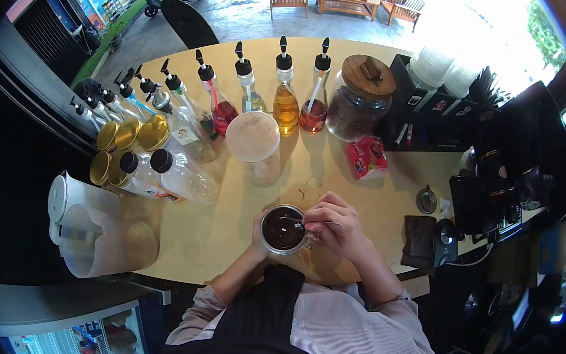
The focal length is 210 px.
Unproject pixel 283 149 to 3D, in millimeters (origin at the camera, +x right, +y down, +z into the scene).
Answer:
(1, -73, 553)

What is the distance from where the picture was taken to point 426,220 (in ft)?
1.58

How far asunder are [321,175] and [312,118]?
0.484 ft

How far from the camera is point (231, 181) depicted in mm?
524

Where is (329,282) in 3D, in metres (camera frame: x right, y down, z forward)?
(0.117, 0.258, 0.450)

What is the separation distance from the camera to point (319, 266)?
465mm

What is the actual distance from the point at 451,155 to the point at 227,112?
781mm

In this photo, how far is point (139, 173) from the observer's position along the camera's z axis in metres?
0.39

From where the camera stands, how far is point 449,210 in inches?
19.14

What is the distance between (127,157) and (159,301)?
1.44 metres

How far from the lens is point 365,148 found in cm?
51.2

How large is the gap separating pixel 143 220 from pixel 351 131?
63.6 centimetres

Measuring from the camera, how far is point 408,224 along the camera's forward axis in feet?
1.59

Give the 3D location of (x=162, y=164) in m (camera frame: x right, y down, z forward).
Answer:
(-0.202, -0.021, 0.302)

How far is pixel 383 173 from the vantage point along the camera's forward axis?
51.6 cm

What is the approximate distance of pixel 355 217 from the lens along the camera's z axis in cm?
27.9

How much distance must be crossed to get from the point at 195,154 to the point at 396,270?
664 mm

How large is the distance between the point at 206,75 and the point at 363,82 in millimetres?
311
